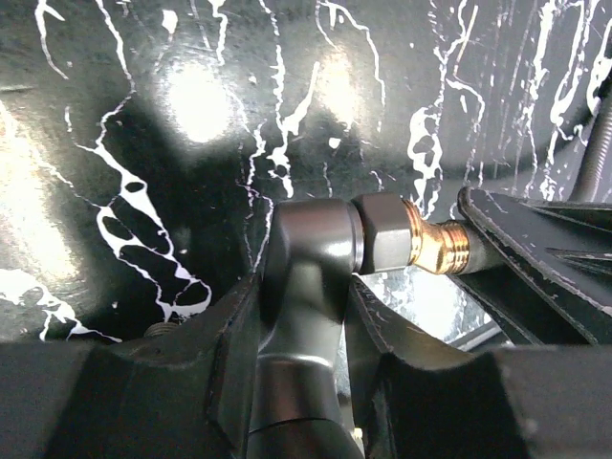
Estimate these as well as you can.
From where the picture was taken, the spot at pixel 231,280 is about 194 mm away.
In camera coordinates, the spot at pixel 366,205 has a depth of 125 mm.
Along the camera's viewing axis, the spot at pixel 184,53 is 144 mm out.
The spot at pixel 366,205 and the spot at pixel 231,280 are 97 mm apart.
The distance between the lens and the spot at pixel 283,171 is 184 mm.
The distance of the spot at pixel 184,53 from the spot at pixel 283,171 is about 67 mm.
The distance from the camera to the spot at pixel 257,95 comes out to 164 mm.
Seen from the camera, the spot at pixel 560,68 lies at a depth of 250 mm.
